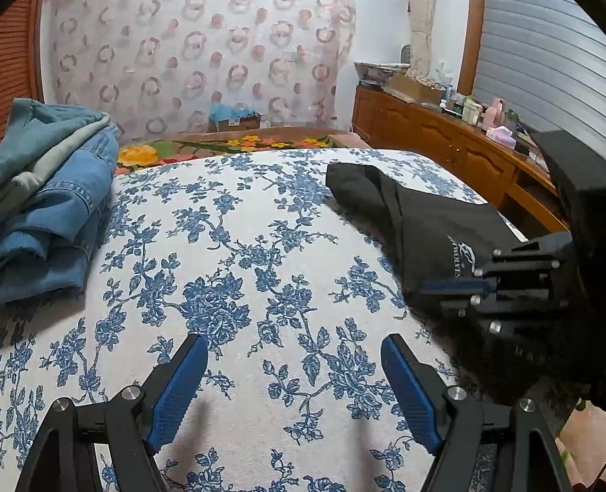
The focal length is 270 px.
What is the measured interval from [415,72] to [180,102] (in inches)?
67.61

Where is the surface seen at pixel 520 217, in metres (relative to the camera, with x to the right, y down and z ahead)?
(1.208, -0.193, 1.154)

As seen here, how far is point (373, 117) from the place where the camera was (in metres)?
1.89

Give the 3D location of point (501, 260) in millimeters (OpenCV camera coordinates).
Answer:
(139, 7, 155)

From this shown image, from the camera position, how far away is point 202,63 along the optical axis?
147.7 centimetres

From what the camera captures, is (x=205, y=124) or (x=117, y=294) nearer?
(x=117, y=294)

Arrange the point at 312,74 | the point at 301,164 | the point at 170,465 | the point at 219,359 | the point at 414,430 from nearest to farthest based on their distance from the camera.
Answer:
the point at 414,430 → the point at 170,465 → the point at 219,359 → the point at 301,164 → the point at 312,74

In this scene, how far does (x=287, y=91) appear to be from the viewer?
1.80 m

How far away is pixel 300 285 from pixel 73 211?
18.2cm

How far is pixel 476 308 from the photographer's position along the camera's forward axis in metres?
0.14

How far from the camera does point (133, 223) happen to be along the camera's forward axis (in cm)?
23.7

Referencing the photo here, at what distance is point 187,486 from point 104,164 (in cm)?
26.6

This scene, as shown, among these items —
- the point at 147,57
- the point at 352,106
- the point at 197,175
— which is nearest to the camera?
the point at 197,175

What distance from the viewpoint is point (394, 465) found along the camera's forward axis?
0.10m

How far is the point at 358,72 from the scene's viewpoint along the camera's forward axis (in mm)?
1872

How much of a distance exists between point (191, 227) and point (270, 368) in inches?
6.06

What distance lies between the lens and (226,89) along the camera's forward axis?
1.66 meters

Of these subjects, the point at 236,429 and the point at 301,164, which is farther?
the point at 301,164

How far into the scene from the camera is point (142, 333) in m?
0.15

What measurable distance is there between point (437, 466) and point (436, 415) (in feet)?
0.07

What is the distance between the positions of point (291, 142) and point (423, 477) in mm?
1303

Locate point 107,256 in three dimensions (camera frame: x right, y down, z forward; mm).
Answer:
(-174, 5, 198)
